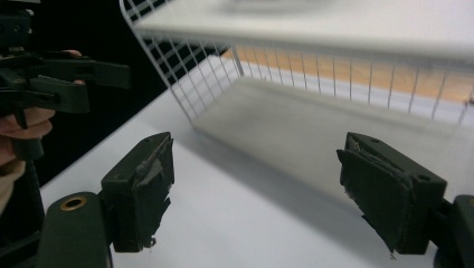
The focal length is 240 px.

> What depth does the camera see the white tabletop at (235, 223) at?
12.0 inches.
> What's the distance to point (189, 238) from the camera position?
12.2 inches.
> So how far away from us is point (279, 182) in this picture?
12.6 inches.
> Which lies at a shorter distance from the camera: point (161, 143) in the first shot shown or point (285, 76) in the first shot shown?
Point (161, 143) in the first shot shown.
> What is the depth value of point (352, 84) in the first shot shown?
15.8 inches.
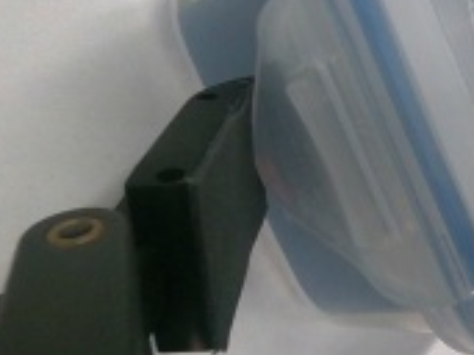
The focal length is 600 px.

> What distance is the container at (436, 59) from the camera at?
3.1 inches.
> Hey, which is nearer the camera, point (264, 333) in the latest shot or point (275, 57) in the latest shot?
Point (275, 57) in the latest shot.
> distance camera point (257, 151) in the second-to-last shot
14.5 inches.
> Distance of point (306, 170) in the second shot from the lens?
3.4 inches.
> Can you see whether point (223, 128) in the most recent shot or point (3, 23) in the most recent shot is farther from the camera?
Point (3, 23) in the most recent shot.
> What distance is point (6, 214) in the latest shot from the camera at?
3.9 inches.
